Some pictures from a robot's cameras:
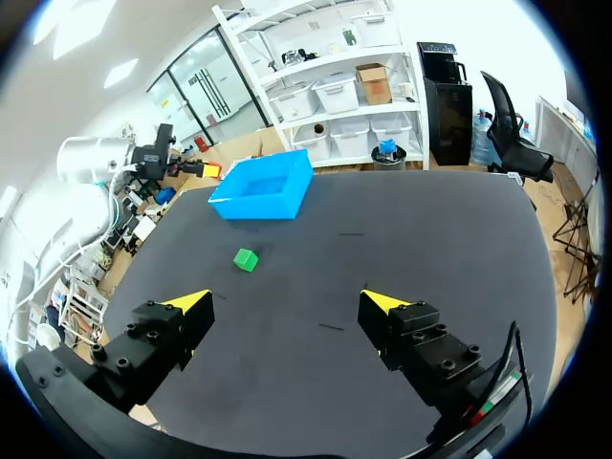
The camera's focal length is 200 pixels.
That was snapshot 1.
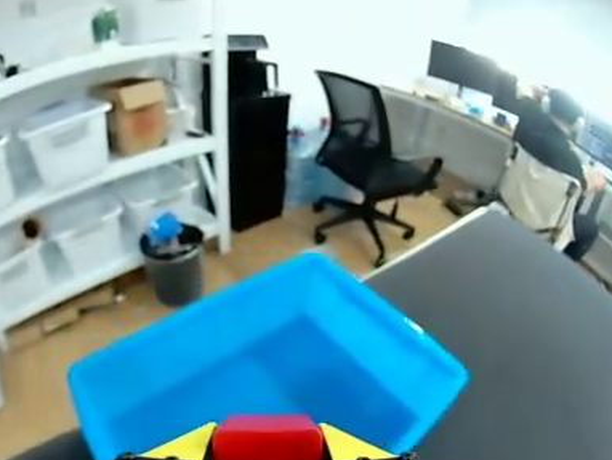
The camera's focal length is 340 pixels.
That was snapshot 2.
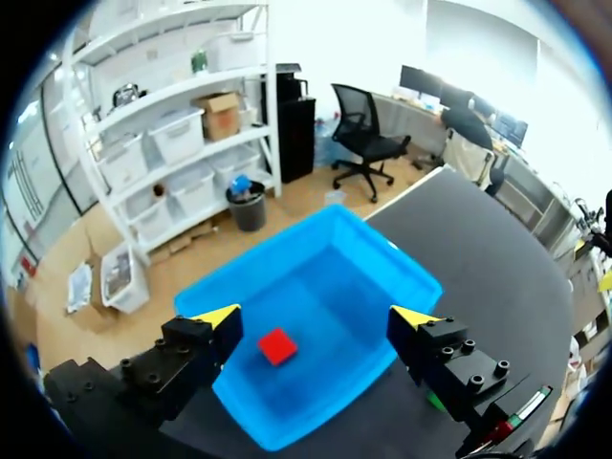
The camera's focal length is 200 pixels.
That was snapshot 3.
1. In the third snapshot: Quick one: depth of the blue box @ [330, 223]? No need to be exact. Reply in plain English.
From the lens, the blue box @ [330, 223] is about 10 in away.
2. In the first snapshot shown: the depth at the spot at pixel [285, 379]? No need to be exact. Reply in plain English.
The spot at pixel [285, 379] sits 8 in from the camera.
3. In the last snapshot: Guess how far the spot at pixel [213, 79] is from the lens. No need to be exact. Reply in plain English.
The camera is separated from the spot at pixel [213, 79] by 28 in.
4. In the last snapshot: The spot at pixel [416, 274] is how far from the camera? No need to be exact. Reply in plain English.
From the lens, the spot at pixel [416, 274] is about 8 in away.
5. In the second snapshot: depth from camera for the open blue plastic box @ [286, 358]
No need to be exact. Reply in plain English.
The distance from the camera to the open blue plastic box @ [286, 358] is 11 in.
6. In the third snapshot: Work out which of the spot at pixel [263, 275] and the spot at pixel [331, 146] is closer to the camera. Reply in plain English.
Of the spot at pixel [263, 275] and the spot at pixel [331, 146], the shallower in depth is the spot at pixel [263, 275].
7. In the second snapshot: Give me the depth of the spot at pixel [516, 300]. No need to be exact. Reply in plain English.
The z-distance from the camera to the spot at pixel [516, 300] is 16 in.
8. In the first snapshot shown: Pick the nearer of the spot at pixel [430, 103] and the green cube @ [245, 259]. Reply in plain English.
Of the spot at pixel [430, 103] and the green cube @ [245, 259], the one in front from the camera's view is the green cube @ [245, 259].
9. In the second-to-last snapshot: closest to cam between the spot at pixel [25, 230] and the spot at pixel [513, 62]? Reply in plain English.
Of the spot at pixel [25, 230] and the spot at pixel [513, 62], the shallower in depth is the spot at pixel [25, 230].
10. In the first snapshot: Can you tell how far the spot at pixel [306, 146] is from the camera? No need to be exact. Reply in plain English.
The spot at pixel [306, 146] appears at a camera distance of 62 in.
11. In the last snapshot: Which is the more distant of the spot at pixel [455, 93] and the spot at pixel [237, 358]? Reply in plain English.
When the spot at pixel [455, 93] and the spot at pixel [237, 358] are compared by camera distance, the farther is the spot at pixel [455, 93].
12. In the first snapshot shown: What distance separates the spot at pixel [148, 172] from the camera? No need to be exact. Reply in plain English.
The range from the camera to the spot at pixel [148, 172] is 12 in.
